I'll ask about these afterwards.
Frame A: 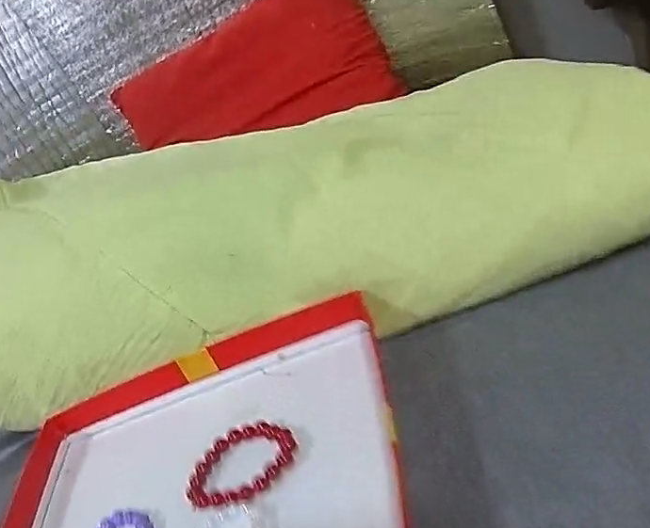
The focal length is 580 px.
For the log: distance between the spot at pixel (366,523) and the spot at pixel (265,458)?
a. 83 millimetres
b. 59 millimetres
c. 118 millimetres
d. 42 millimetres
a. 83 millimetres
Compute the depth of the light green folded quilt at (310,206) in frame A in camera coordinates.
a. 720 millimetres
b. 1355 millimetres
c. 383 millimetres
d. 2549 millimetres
c. 383 millimetres
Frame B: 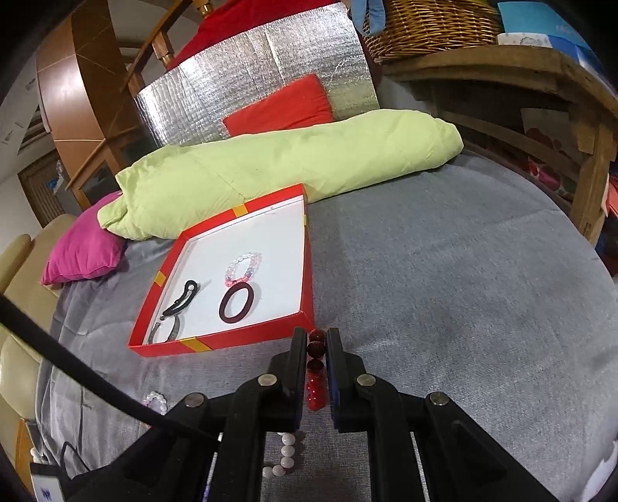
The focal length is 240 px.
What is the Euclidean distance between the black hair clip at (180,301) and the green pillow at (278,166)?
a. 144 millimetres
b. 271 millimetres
b. 271 millimetres
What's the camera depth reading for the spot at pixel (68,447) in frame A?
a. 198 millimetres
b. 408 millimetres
b. 408 millimetres
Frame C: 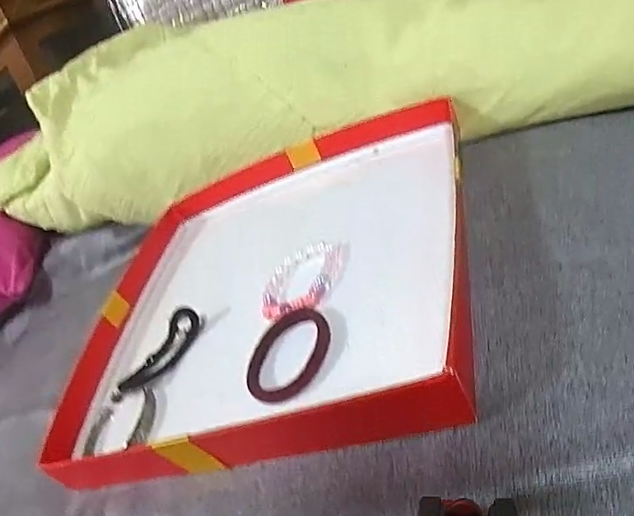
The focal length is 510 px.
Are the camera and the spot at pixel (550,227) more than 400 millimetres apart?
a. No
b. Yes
a. No
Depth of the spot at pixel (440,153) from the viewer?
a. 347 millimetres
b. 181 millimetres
a. 347 millimetres
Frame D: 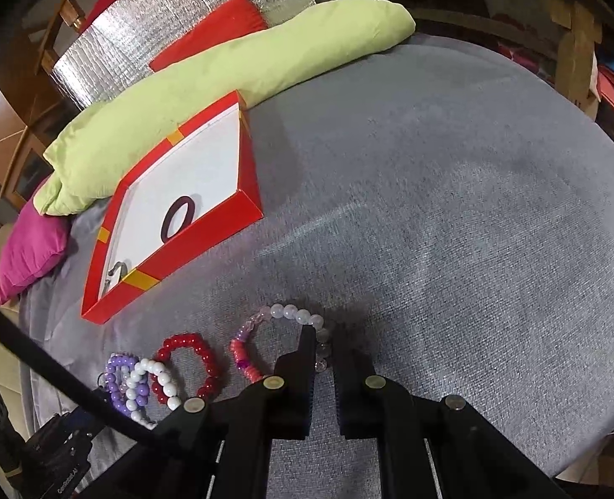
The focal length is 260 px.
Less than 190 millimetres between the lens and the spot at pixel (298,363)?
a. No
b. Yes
b. Yes
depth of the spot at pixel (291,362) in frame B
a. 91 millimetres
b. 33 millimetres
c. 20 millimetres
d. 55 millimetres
a. 91 millimetres
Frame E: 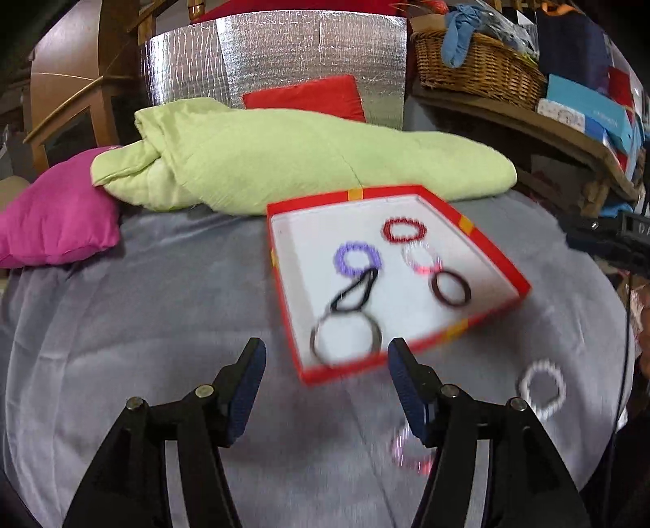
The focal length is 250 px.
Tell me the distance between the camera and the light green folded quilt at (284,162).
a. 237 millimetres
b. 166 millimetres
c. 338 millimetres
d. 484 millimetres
c. 338 millimetres
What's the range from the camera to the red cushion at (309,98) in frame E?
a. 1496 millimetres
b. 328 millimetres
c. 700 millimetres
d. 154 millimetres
c. 700 millimetres
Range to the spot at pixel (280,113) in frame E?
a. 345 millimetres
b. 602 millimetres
a. 345 millimetres
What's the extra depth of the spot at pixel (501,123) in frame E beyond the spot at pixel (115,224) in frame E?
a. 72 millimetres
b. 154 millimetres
b. 154 millimetres
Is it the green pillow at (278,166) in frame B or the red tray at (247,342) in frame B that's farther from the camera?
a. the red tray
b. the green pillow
b. the green pillow
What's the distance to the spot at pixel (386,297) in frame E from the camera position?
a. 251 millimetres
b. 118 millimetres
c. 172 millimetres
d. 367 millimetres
a. 251 millimetres
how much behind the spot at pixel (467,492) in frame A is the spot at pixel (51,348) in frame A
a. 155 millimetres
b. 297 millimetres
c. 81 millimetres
a. 155 millimetres
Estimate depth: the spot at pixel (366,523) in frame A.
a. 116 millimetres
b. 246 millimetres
b. 246 millimetres
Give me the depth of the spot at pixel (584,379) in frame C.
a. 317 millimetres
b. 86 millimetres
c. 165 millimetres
c. 165 millimetres
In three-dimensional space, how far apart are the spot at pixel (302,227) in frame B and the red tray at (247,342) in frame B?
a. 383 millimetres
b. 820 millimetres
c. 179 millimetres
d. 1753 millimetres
c. 179 millimetres
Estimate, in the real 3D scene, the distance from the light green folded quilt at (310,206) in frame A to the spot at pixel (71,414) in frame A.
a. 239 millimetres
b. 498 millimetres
a. 239 millimetres
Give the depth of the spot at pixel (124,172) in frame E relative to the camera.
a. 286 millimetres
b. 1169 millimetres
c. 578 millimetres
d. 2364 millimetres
a. 286 millimetres
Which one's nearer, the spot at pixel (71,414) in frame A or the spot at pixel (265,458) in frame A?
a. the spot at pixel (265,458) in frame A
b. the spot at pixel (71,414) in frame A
a. the spot at pixel (265,458) in frame A
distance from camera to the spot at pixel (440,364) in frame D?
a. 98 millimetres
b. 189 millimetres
a. 98 millimetres
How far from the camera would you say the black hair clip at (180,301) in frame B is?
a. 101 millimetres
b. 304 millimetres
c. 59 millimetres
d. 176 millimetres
b. 304 millimetres
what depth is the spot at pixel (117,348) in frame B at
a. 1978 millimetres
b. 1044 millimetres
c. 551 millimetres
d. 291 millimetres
d. 291 millimetres
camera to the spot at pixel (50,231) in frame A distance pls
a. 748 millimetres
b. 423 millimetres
b. 423 millimetres
